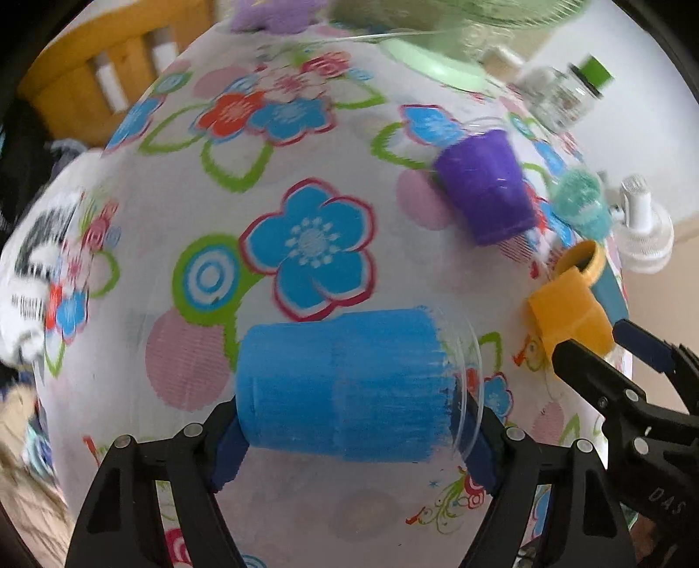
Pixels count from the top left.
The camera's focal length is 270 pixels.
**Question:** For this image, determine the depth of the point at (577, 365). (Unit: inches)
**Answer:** 3.3 in or so.

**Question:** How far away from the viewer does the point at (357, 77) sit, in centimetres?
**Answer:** The camera is 21.1 cm from the point at (357, 77).

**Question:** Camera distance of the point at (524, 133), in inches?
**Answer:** Somewhere near 10.4 in.

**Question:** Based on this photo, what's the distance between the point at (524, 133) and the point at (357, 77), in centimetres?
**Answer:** Estimated: 24.5 cm.

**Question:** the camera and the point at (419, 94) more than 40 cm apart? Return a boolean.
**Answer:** false

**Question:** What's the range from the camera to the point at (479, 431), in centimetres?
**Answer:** Estimated at 7.4 cm.

